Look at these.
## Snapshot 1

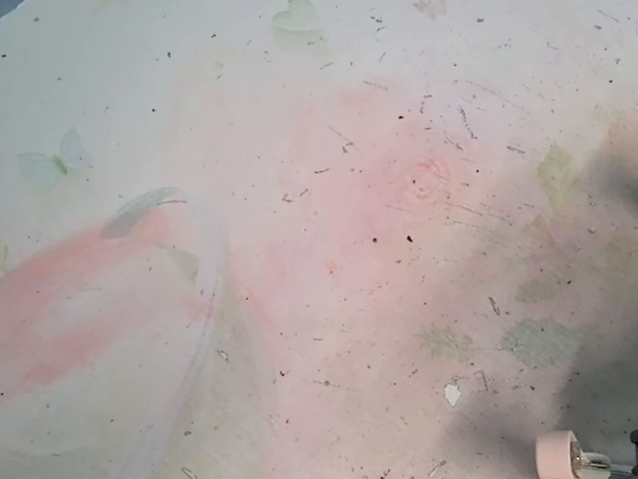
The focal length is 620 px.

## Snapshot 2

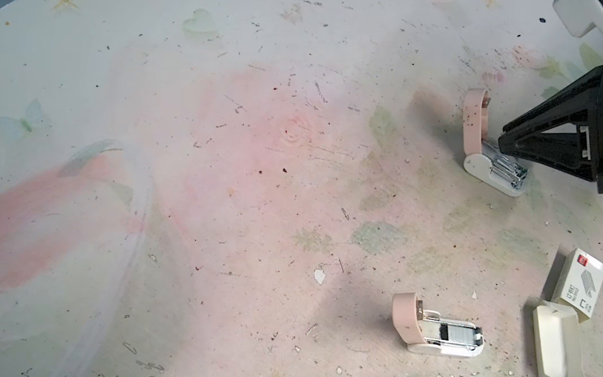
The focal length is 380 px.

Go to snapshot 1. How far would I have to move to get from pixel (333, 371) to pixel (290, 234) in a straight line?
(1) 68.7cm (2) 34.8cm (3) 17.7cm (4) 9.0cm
(4)
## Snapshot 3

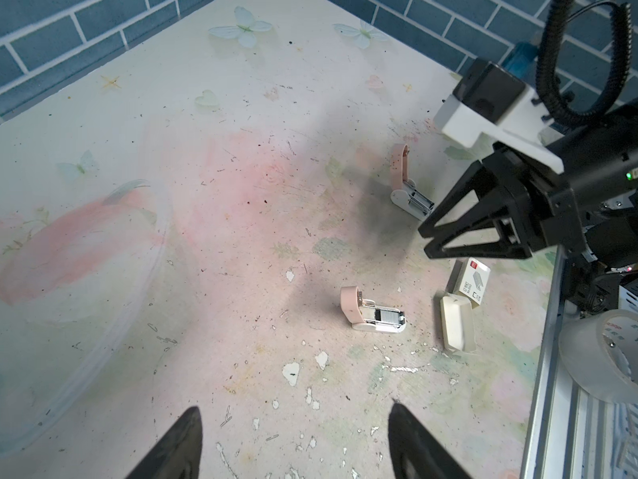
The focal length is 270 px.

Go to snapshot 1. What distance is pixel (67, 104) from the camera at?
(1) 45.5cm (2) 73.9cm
(1)
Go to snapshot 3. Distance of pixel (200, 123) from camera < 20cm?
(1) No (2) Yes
(1)
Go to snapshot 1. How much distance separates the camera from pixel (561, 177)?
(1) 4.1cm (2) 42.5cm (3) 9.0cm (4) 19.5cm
(2)
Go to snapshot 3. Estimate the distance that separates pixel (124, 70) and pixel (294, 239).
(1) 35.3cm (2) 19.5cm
(1)
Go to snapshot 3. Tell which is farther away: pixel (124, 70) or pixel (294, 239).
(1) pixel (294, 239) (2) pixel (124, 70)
(2)
